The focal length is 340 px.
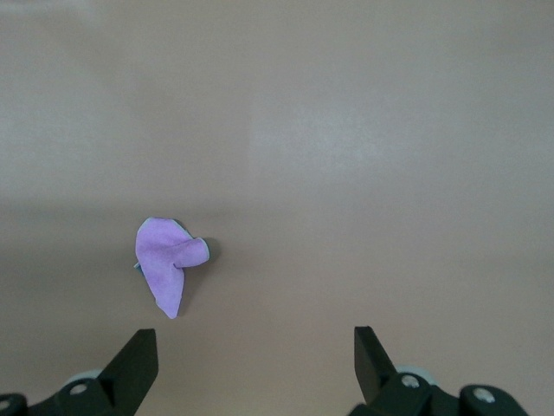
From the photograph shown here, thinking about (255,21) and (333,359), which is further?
(333,359)

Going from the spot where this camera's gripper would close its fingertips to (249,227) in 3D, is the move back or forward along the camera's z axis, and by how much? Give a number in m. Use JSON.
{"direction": "forward", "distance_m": 0.463}

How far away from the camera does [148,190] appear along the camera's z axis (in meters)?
0.615

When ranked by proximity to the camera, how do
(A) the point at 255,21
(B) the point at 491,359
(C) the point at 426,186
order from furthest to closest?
(B) the point at 491,359, (C) the point at 426,186, (A) the point at 255,21

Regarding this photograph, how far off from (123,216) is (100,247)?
7.4 centimetres

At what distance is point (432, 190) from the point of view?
624 mm

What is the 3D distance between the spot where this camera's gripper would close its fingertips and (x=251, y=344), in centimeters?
53.2

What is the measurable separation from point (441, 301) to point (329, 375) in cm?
26.6

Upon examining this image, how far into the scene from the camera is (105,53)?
23.01 inches

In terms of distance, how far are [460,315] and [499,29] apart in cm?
53.7

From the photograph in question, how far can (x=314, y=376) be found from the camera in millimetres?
664

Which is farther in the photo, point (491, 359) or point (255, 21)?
point (491, 359)

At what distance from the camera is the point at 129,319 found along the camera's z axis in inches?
25.30

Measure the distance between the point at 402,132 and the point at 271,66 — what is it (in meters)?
0.266

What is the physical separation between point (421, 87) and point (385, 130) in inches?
3.92

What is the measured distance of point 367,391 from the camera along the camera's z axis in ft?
0.418

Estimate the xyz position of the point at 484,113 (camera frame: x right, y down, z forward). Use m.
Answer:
(0.377, -0.177, 0.610)

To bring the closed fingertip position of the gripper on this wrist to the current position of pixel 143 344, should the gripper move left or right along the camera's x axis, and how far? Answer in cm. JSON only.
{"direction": "left", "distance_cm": 4.4}

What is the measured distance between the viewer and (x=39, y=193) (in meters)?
0.608

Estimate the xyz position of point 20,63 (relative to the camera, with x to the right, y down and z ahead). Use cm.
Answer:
(-45.3, -25.4, 58.1)

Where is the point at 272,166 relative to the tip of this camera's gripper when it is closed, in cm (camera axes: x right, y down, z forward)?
(-0.2, -13.7, 45.0)

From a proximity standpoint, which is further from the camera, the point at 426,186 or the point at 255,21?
the point at 426,186

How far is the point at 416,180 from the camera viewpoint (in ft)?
2.040

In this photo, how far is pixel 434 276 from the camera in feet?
2.113

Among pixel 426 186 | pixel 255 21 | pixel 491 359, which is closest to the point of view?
pixel 255 21

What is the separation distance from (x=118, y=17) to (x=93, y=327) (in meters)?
0.570

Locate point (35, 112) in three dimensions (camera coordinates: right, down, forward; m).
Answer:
(-0.435, -0.173, 0.591)
